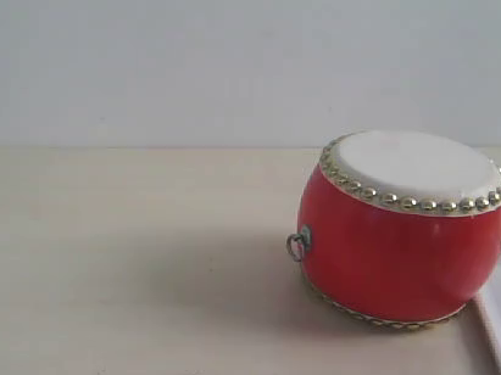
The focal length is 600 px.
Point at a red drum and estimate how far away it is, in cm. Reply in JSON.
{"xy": [397, 242], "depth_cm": 37.6}
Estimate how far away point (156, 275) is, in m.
0.470
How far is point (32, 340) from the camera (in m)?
0.402
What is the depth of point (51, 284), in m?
0.454
